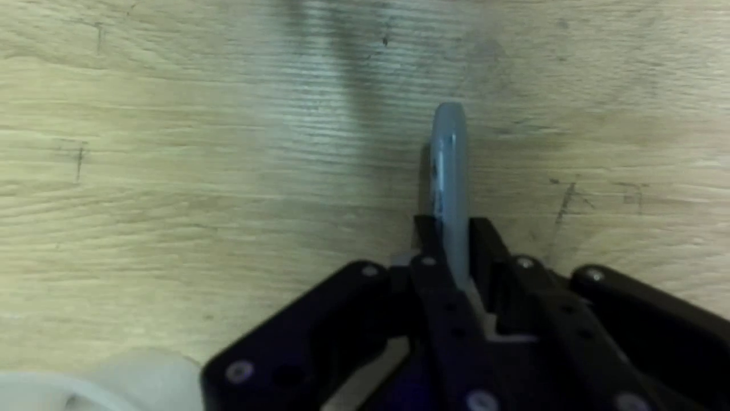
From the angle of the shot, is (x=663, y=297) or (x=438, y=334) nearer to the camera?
(x=438, y=334)

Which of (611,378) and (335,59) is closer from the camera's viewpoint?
(611,378)

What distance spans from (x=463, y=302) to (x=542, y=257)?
0.400 ft

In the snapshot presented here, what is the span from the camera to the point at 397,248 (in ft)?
0.68

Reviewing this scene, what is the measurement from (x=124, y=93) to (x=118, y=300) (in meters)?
0.10

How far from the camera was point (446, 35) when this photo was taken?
0.21m

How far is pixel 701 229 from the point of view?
203 millimetres

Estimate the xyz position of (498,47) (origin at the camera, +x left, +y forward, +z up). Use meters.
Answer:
(-0.065, 0.207, 0.079)

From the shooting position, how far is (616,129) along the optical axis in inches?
8.06

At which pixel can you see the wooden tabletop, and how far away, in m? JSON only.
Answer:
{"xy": [142, 257], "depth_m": 0.210}

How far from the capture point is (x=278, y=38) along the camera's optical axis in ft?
0.69

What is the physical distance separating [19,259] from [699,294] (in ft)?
1.11

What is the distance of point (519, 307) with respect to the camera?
12.0cm

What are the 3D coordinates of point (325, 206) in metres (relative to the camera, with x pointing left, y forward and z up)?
(0.021, 0.207, 0.000)

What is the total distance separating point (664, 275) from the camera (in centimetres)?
20.3

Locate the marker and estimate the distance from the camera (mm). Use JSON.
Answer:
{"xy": [451, 182], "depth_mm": 169}

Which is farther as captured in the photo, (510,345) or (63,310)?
(63,310)

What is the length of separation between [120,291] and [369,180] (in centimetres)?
13.7

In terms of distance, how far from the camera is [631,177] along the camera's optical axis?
0.20 m
